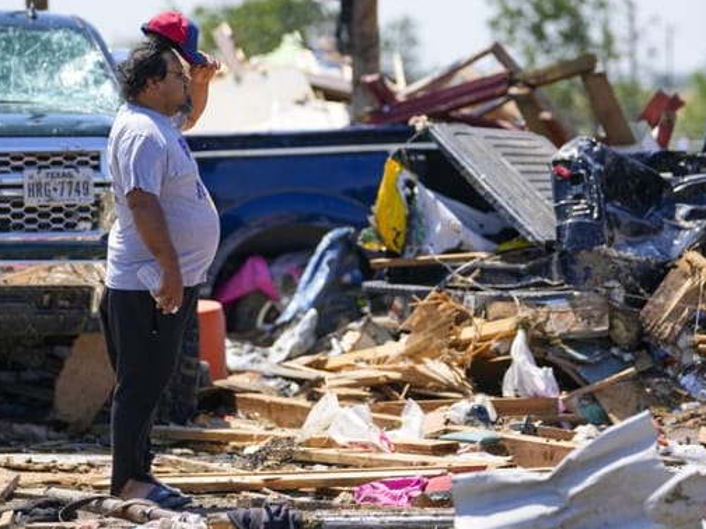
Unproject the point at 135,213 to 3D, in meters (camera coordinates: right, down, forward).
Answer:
(-0.87, -0.20, 11.09)

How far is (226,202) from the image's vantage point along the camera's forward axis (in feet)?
75.1

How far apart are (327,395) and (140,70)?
202 inches

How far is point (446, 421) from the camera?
50.6ft

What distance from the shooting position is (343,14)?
30065mm

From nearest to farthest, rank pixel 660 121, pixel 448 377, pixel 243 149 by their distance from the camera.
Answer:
pixel 448 377
pixel 243 149
pixel 660 121

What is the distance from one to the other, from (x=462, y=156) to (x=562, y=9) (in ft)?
155

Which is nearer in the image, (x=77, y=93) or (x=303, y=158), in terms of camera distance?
(x=77, y=93)

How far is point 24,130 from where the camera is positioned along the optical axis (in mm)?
15860

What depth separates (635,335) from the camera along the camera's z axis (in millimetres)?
16532

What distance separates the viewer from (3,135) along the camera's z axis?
1578 centimetres

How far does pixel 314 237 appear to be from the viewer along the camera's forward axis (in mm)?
23834

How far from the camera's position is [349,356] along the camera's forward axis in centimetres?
1875

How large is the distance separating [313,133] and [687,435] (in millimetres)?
8763

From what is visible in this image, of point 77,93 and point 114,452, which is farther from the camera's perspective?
point 77,93

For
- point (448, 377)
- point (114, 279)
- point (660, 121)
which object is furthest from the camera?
point (660, 121)

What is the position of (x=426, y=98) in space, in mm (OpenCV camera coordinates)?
(660, -1490, 24987)

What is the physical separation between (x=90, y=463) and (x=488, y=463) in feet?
7.14

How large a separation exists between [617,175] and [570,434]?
8.93ft

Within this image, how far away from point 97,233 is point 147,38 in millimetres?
4120

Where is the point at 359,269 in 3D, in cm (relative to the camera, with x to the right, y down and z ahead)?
(5, 4, 2217)

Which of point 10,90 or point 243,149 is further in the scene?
point 243,149

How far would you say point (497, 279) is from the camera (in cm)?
1782
